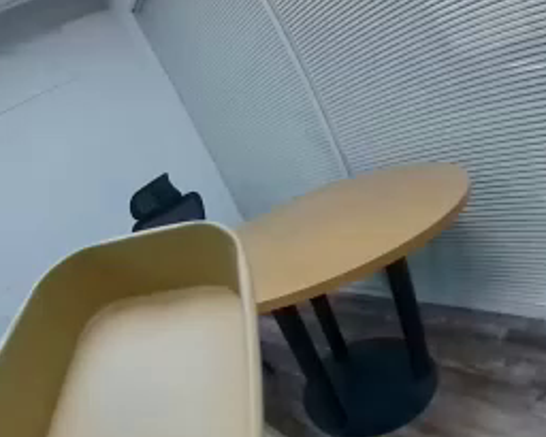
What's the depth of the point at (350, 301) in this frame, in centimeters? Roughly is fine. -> Roughly 197 cm.
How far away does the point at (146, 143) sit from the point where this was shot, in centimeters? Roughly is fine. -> Looks like 232 cm.
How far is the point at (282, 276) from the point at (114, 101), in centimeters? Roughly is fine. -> About 218 cm, straight-line.
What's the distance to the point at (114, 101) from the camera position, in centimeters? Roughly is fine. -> Depth: 226 cm.
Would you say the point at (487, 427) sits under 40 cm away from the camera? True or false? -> false
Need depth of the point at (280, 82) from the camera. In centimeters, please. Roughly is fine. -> Its depth is about 174 cm.
